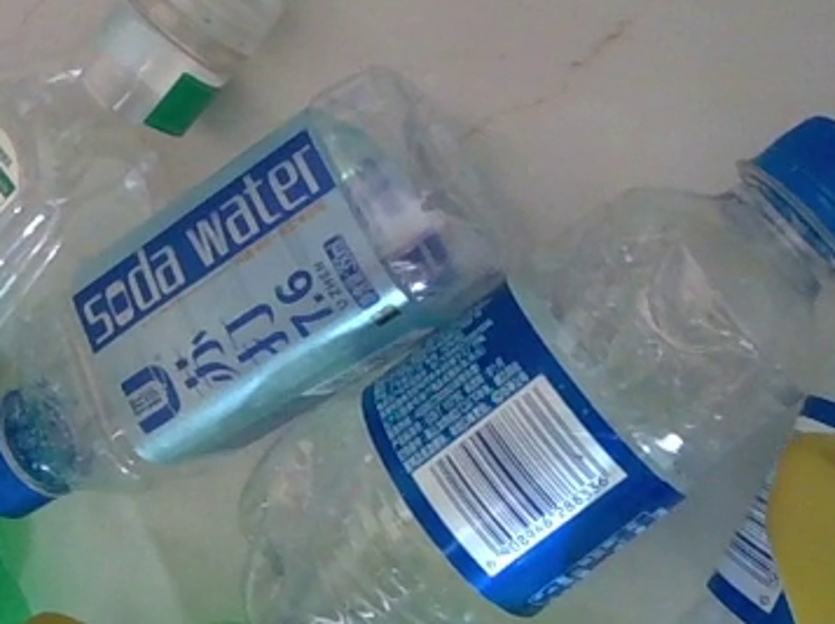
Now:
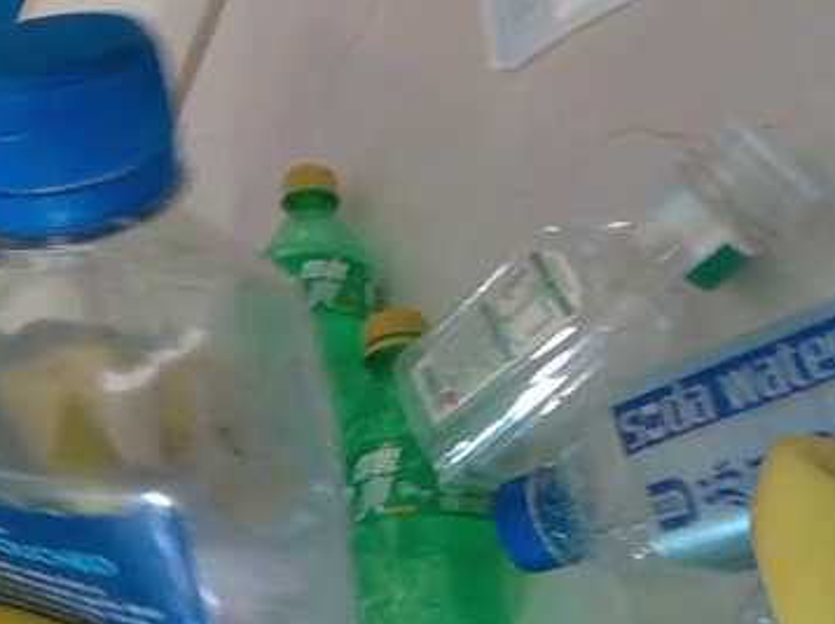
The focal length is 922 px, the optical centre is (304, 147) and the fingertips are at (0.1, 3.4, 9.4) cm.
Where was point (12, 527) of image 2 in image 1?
out of view
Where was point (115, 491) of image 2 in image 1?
out of view
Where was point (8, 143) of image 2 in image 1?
out of view
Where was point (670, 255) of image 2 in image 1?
[125, 100]
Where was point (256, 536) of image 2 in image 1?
out of view
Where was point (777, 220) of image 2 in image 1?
[239, 39]
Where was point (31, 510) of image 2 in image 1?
out of view
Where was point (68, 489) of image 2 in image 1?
out of view
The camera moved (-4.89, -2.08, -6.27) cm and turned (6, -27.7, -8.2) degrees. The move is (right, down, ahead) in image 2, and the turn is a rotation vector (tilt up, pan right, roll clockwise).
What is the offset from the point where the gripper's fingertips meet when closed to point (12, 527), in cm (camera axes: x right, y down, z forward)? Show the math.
Match in image 1: out of view, so can't triangulate
Depth ≈ 11.9 cm
Right of the camera = (x - centre x) × depth / focal length = (12 - 304) × 11.9 / 922 = -3.8 cm
Down from the camera = (y - centre y) × depth / focal length = (527 - 147) × 11.9 / 922 = 4.9 cm
Offset = (right, down, depth) - fingertips = (-3.8, 4.9, 11.9) - (0.1, 3.4, 9.4) = (-3.9, 1.5, 2.5) cm
Between the fingers? no
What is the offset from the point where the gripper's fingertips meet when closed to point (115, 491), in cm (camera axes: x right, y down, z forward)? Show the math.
Match in image 1: out of view, so can't triangulate
Depth ≈ 11.2 cm
Right of the camera = (x - centre x) × depth / focal length = (115 - 304) × 11.2 / 922 = -2.3 cm
Down from the camera = (y - centre y) × depth / focal length = (491 - 147) × 11.2 / 922 = 4.2 cm
Offset = (right, down, depth) - fingertips = (-2.3, 4.2, 11.2) - (0.1, 3.4, 9.4) = (-2.4, 0.8, 1.8) cm
Between the fingers? maybe
